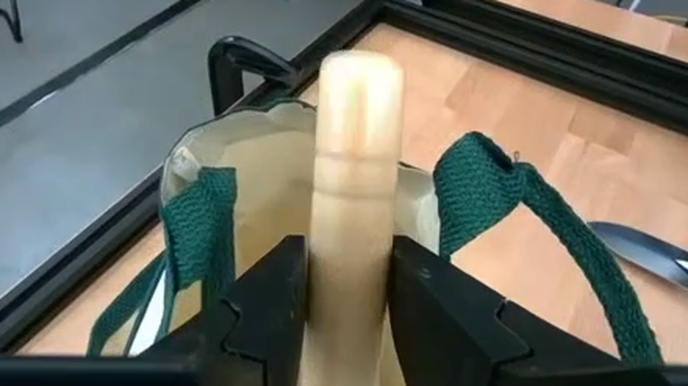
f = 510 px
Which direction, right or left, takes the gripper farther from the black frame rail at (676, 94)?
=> left
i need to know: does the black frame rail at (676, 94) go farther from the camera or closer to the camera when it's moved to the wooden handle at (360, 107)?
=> closer
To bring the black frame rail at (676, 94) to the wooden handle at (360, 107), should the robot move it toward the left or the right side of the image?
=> left
